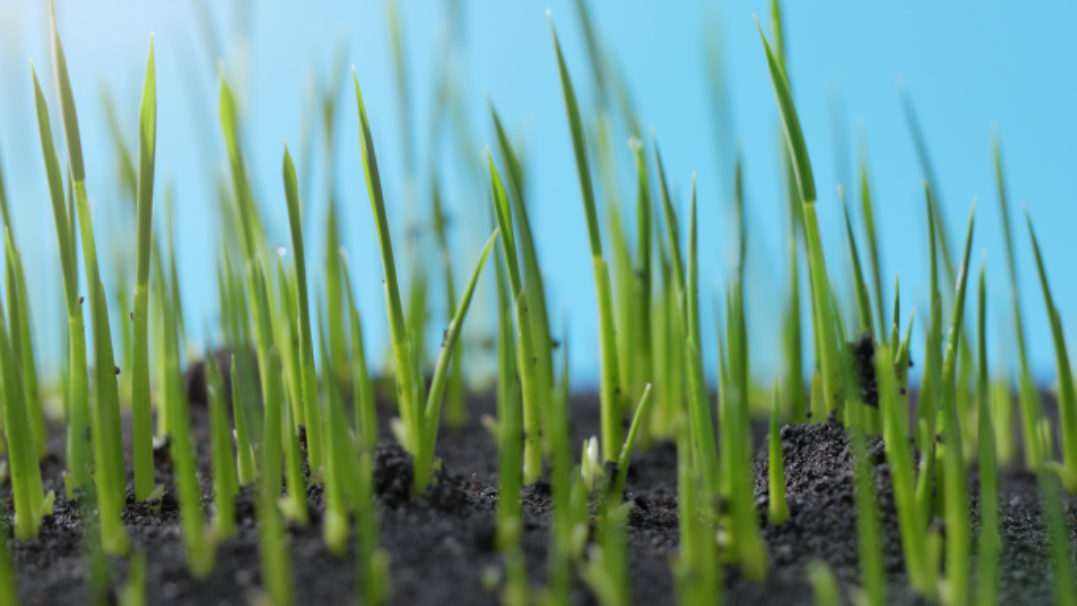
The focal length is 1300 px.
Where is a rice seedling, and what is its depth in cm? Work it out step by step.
Location: (597, 263)
Edge pixels: (547, 11), (619, 452)
Span in pixels = sqrt((619 - 547)^2 + (452 - 11)^2) = 447 px
True span: about 6.6 cm
Distance from the camera = focal length * true span / span in pixels = 1300 * 6.6 / 447 = 19.2 cm
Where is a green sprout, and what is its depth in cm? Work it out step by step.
Location: (144, 284)
Edge pixels: (140, 501), (150, 38)
Span in pixels = sqrt((150 - 140)^2 + (501 - 38)^2) = 463 px
True span: about 6.0 cm
Distance from the camera = focal length * true span / span in pixels = 1300 * 6.0 / 463 = 16.8 cm
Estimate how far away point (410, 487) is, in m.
0.159
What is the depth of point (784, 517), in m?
0.162
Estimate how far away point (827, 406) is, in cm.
18.3
